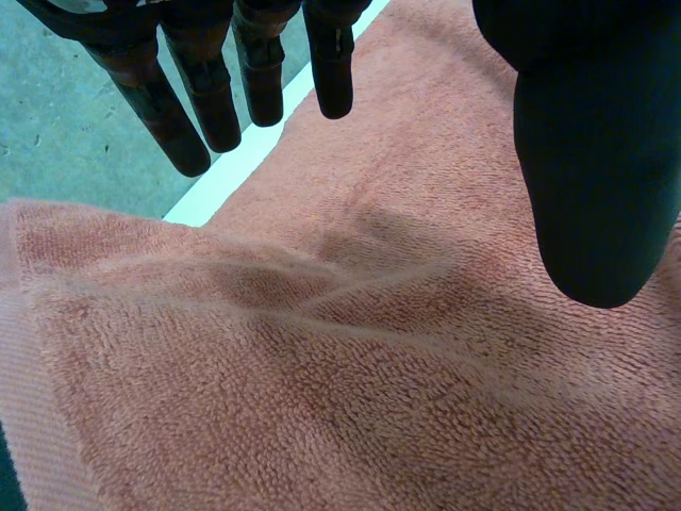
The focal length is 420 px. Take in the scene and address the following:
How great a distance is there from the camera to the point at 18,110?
428 millimetres

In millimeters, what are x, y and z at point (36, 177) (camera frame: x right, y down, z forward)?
(-335, -90, 455)

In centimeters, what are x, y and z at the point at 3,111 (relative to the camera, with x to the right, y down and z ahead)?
(-34.3, -15.0, 42.1)

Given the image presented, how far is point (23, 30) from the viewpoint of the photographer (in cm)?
41.2

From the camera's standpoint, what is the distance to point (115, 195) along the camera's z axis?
505 mm

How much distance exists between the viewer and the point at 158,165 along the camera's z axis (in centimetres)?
52.4

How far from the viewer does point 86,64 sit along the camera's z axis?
450mm

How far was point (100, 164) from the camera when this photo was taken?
487 millimetres

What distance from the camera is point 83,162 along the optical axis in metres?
0.477

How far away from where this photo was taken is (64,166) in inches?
18.41

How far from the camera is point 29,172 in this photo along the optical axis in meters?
0.450
